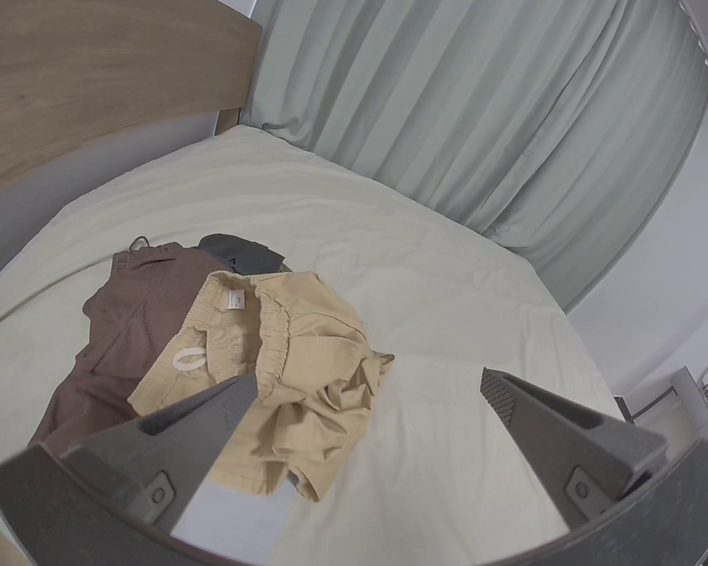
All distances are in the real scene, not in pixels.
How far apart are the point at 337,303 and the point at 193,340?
199 mm

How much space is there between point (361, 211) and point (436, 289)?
375 mm

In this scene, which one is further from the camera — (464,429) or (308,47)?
(308,47)

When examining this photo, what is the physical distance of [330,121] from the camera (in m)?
0.99

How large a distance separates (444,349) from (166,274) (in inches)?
20.78

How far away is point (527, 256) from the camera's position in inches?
56.16

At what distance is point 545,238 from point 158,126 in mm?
2048

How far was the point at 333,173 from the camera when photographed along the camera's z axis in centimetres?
97.3

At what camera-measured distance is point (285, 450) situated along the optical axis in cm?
20.5

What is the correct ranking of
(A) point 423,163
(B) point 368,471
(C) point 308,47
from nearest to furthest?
(B) point 368,471 < (C) point 308,47 < (A) point 423,163

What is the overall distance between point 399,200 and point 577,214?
4.023 feet

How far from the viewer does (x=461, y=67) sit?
75.8 cm

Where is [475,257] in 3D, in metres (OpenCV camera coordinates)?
(0.542, -0.108, 0.997)

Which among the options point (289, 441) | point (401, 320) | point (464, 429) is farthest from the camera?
point (401, 320)

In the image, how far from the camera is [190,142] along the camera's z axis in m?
0.70

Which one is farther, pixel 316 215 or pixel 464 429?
pixel 316 215

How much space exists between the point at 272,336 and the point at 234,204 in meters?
0.44

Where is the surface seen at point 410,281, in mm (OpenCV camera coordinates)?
(149, -2, 630)

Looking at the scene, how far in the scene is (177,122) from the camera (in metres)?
0.58

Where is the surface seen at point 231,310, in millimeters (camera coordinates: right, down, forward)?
(-168, 40, 314)

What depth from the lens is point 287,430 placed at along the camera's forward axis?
0.709 feet

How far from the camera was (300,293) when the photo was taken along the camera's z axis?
0.35 metres

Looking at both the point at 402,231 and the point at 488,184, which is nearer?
the point at 402,231
